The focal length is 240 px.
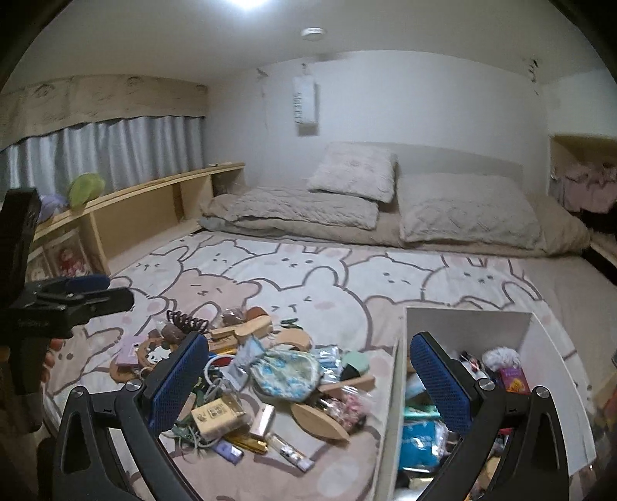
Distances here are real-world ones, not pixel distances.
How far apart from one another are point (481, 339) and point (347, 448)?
288mm

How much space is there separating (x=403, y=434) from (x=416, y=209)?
0.845 metres

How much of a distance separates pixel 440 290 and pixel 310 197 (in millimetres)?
677

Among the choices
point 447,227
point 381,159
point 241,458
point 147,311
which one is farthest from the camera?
point 381,159

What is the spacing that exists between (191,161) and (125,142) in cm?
53.6

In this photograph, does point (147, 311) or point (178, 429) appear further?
point (147, 311)

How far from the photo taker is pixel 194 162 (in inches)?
53.16

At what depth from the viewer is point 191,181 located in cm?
115.6

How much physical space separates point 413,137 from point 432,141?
10.6cm

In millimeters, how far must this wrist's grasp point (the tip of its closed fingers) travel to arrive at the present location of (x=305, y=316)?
410

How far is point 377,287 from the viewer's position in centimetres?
62.1

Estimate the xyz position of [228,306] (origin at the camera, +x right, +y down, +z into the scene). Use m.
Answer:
(-0.213, 0.106, 0.588)

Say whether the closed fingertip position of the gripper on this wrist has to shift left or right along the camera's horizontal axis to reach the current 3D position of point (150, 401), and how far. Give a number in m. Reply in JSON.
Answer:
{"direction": "left", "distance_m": 0.055}

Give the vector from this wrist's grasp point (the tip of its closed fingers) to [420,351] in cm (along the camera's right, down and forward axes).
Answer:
(5.0, 0.3, -3.2)

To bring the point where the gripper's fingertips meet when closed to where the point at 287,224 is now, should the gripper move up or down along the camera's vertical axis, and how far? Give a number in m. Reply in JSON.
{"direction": "up", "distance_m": 0.206}

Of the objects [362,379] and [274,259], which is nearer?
[362,379]

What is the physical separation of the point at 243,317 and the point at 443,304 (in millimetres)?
479

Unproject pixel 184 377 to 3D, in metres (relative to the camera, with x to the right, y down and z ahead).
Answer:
(-0.051, 0.046, 0.079)

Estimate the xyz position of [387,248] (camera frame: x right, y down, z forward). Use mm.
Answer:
(287, -62, 856)

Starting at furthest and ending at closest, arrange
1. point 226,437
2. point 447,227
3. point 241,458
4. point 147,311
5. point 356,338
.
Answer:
point 447,227 > point 147,311 > point 356,338 > point 226,437 > point 241,458

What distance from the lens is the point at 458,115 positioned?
2.950ft

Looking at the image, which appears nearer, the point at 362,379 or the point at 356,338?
the point at 362,379

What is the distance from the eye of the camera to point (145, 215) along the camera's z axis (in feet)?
3.289

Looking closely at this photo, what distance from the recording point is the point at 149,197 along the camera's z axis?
100.7 centimetres

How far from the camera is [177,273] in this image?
728 millimetres

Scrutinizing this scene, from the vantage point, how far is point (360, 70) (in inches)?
37.28

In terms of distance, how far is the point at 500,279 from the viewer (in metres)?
0.578
